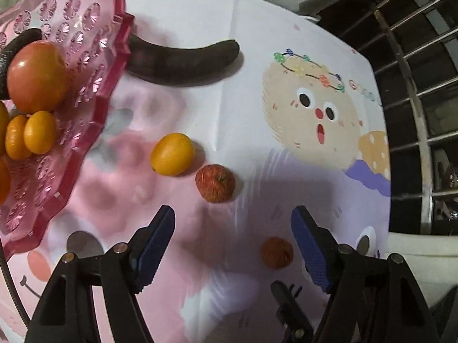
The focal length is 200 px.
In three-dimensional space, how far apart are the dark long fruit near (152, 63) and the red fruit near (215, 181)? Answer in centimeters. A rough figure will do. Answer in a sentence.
I get 11cm.

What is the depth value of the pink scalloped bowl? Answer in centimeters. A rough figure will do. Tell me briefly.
About 12cm from the camera.

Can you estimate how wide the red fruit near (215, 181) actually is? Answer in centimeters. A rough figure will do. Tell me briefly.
Around 3cm, I'd say.

